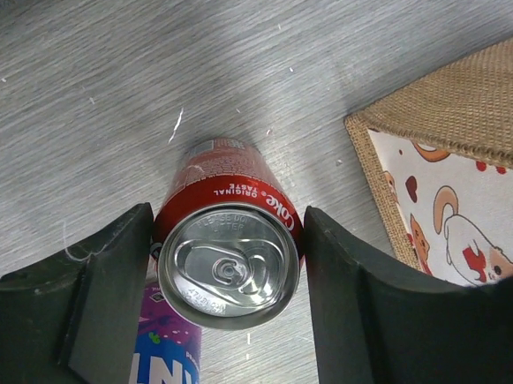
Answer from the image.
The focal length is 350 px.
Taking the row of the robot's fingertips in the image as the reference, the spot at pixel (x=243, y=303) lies below it.
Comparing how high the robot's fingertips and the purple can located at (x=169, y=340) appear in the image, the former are higher.
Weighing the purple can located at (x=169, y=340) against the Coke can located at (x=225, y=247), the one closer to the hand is the Coke can.
